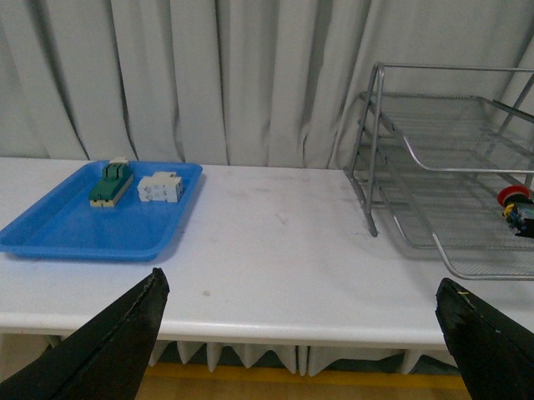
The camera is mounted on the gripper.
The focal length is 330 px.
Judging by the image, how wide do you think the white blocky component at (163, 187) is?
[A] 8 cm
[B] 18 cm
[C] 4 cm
[A]
